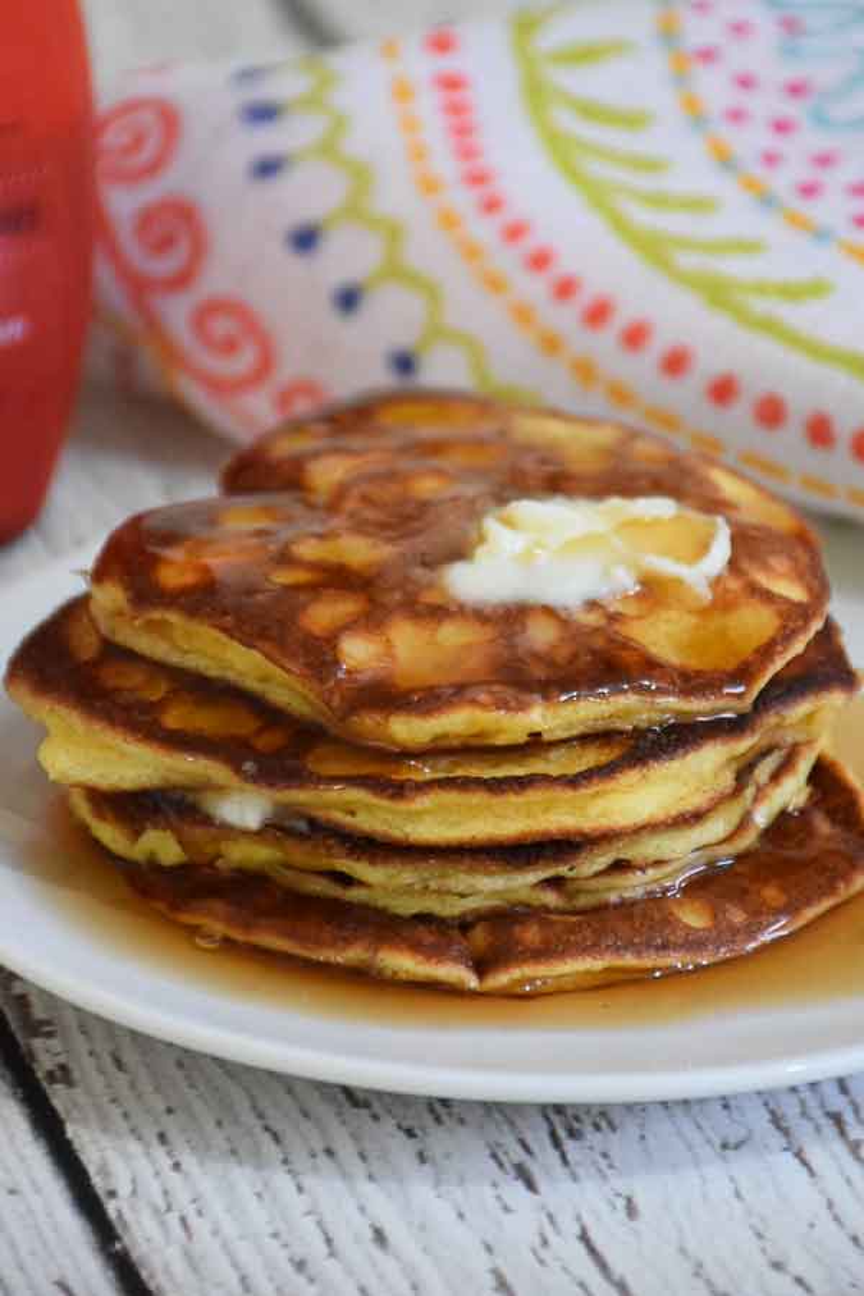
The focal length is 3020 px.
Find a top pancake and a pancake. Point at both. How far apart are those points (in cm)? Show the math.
Top pancake: pixel (386, 595), depth ~ 41.5 cm
Pancake: pixel (450, 870), depth ~ 40.3 cm
Gap in the image plane ~ 3.8 cm
Depth gap = 41.5 - 40.3 = 1.2 cm
Distance = sqrt(gap in the image plane**2 + depth gap**2) = sqrt(3.8**2 + 1.2**2) = 4.0 cm
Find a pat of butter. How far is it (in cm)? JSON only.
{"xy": [588, 550], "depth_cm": 42.3}
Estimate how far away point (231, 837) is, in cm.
41.2
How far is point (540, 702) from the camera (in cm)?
39.2
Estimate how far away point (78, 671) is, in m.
0.43
